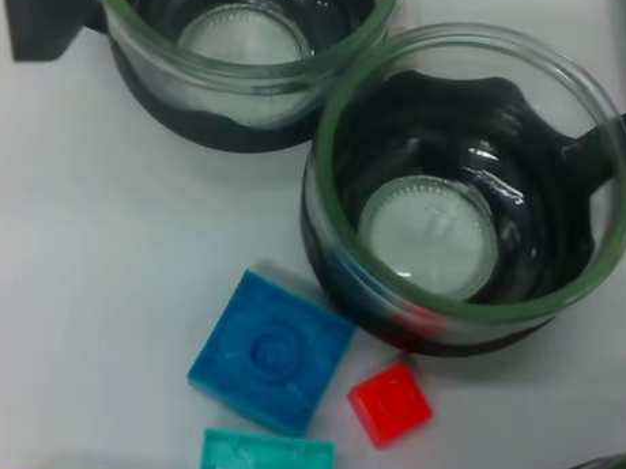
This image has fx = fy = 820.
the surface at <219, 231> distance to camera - 23 centimetres
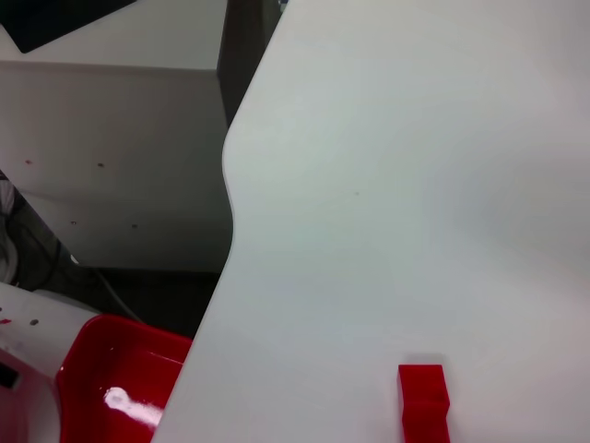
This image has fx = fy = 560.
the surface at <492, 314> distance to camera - 22 centimetres
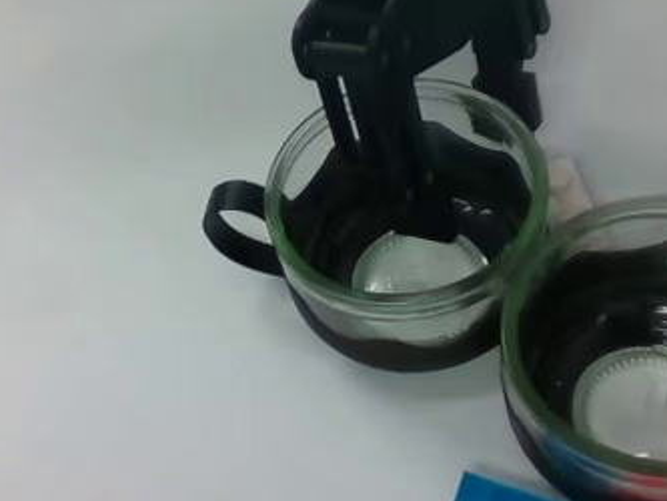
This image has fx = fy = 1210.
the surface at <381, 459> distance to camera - 33 centimetres
